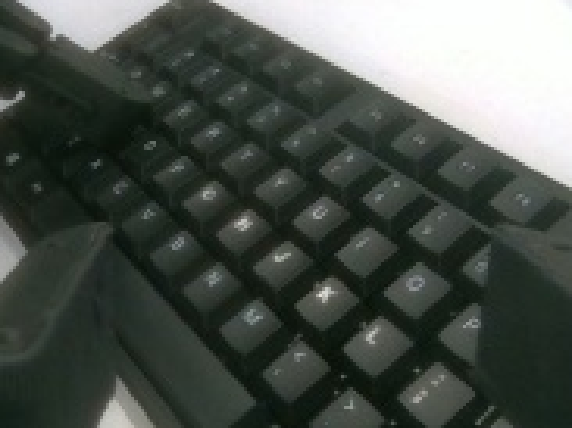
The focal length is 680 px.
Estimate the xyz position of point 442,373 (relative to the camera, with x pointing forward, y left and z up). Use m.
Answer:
(0.163, -0.037, -0.038)

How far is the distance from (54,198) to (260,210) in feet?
0.253

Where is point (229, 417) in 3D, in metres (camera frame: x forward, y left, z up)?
(0.167, 0.014, -0.051)

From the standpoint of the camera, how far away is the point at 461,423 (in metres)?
0.156

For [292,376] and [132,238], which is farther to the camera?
[132,238]

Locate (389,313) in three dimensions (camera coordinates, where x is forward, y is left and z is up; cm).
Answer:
(18.0, -2.7, -2.6)

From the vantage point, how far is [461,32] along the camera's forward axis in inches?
11.20

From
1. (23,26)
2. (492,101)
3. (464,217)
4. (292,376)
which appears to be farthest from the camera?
(492,101)

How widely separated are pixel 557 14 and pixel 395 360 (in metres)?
0.183

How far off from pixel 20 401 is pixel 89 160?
0.614 feet

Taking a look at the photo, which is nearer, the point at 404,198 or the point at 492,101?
the point at 404,198

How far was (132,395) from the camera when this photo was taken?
0.606 ft

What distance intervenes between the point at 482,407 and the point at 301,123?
11.5 centimetres

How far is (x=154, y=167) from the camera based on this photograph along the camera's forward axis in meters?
0.235

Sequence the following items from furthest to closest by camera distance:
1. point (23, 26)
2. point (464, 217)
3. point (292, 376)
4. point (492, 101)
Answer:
point (492, 101)
point (23, 26)
point (464, 217)
point (292, 376)

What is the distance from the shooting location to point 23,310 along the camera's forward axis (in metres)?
0.074

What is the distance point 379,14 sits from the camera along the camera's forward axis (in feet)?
0.999

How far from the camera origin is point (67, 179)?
24.3 centimetres

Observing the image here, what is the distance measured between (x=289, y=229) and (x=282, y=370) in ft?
0.158

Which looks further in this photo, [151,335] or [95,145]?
[95,145]

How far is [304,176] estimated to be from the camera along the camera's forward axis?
0.219 m

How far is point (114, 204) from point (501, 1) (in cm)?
18.5

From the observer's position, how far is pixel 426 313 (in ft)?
0.572
